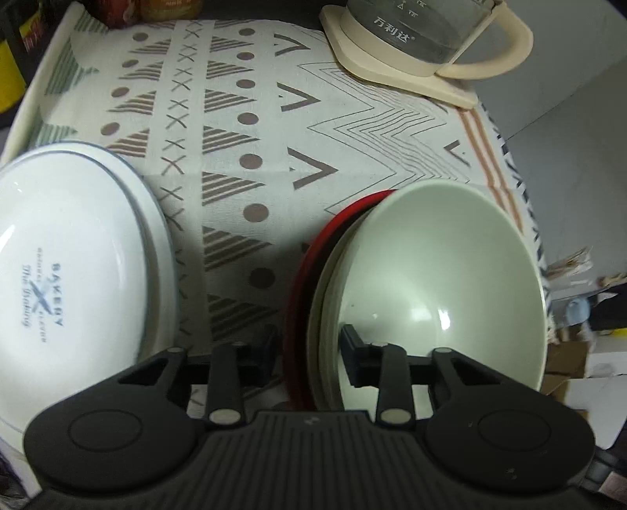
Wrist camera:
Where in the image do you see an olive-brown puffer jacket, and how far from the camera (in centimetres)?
can't see any olive-brown puffer jacket

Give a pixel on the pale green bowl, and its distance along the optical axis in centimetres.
(450, 267), 18cm

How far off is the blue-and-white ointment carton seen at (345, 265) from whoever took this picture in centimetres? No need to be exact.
can't see any blue-and-white ointment carton

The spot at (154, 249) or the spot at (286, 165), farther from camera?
spot at (286, 165)

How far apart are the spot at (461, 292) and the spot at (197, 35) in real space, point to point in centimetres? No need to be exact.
36

